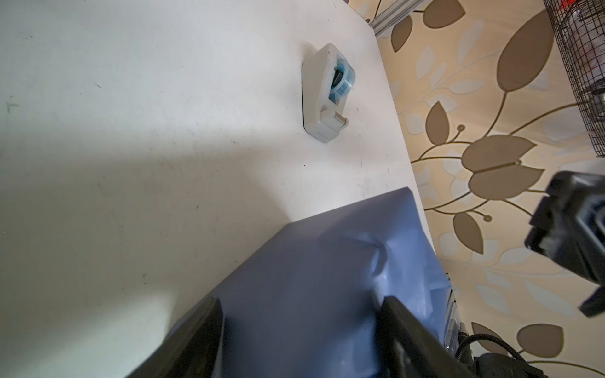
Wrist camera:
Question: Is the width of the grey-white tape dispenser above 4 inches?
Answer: No

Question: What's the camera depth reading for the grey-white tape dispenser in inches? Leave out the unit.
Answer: 11.0

